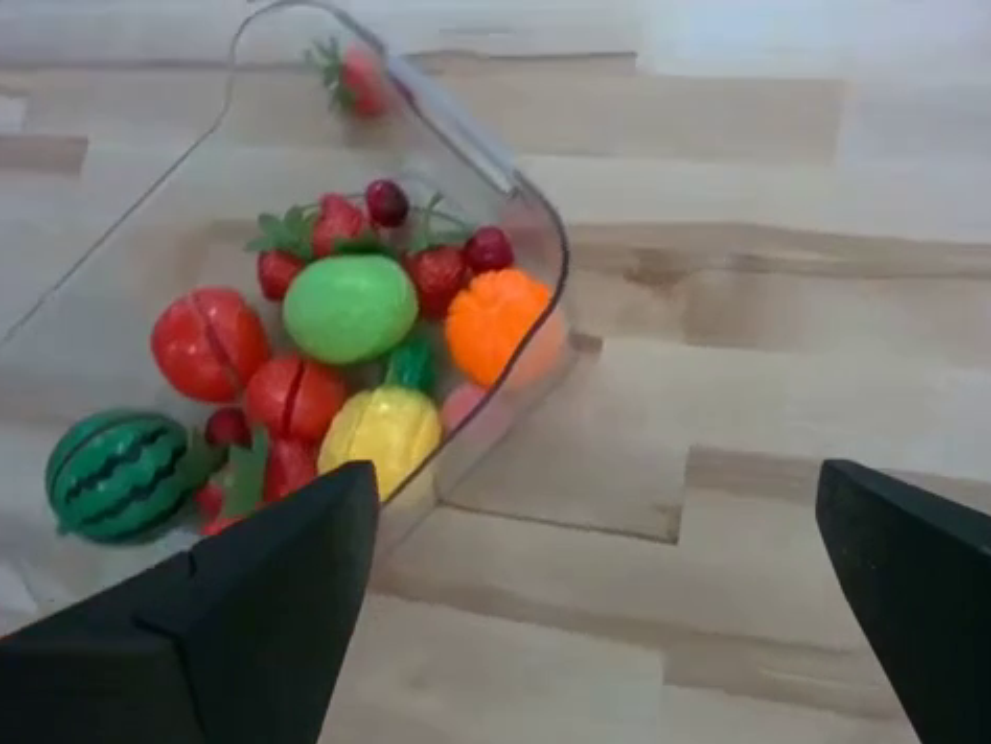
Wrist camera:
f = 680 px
For the lime-green fruit at 350,306, the width is 6 cm.
Relative to the camera, the striped watermelon sits at a depth of 29 cm.
The red tomato at 210,341 measures 5 cm across.
The distance from the camera to the red tomato at 210,341 is 30 cm.
